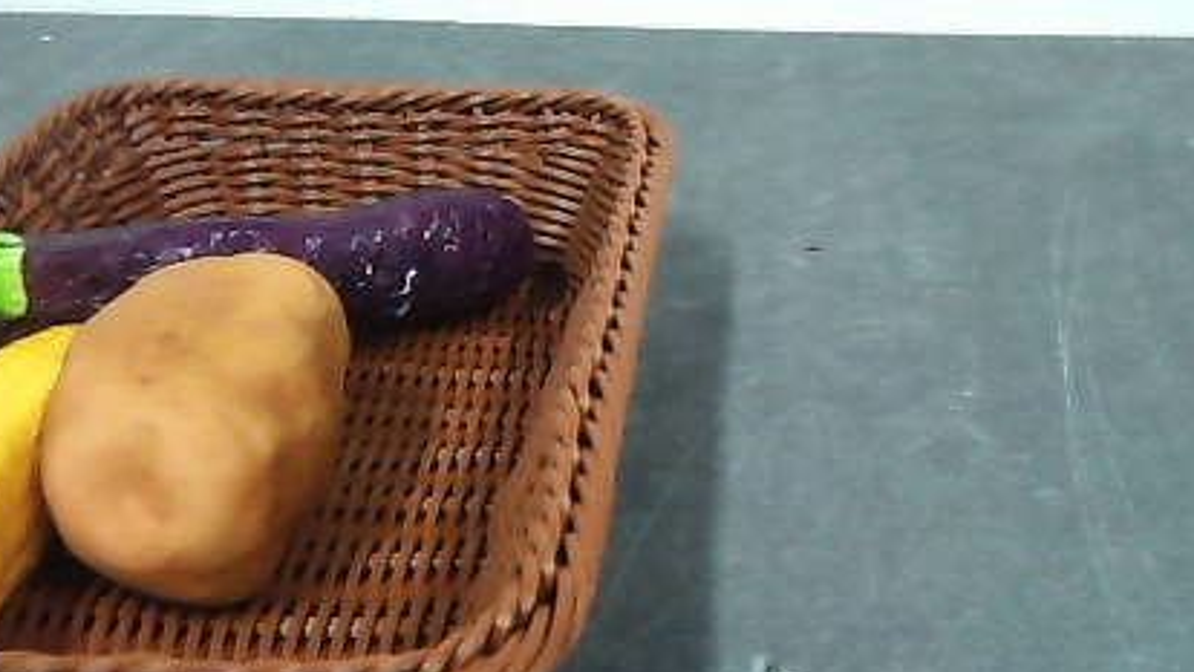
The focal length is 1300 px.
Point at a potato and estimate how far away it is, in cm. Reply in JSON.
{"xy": [194, 422], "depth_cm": 26.8}
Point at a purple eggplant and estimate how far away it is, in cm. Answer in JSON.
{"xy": [431, 255], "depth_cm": 37.5}
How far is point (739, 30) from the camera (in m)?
0.724
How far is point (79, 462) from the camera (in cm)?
26.6
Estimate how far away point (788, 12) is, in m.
0.717
